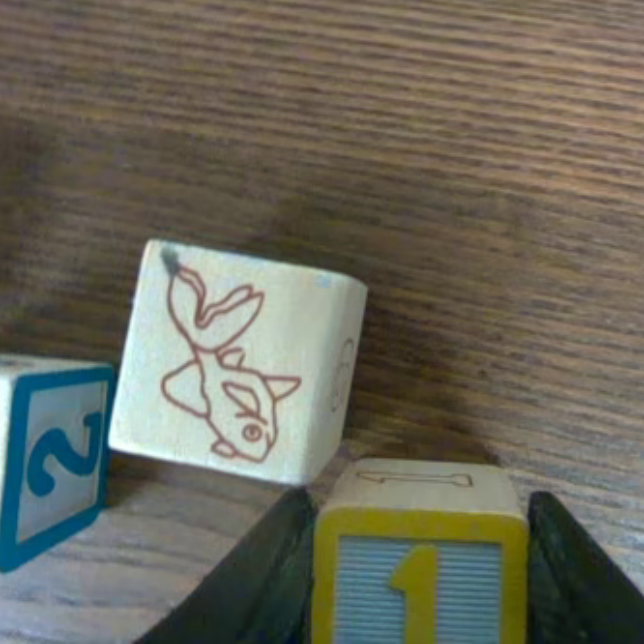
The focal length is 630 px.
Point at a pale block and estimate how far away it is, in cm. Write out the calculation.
Pixel: (242, 337)
Edge pixels: (218, 469), (256, 260)
Size in pixels = √((256 − 218)² + (469 − 260)²) = 212 px
Physical size ≈ 3.0 cm
Distance = focal length × physical size ÷ size in pixels = 630 × 3.0 ÷ 212 = 8.9 cm
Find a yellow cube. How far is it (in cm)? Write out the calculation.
Pixel: (424, 526)
Edge pixels: (316, 552), (526, 552)
Size in pixels = 526 − 316 = 210 px
Physical size ≈ 2.8 cm
Distance = focal length × physical size ÷ size in pixels = 630 × 2.8 ÷ 210 = 8.4 cm
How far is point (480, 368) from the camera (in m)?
0.118
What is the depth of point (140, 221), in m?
0.122
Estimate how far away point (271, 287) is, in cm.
8.9
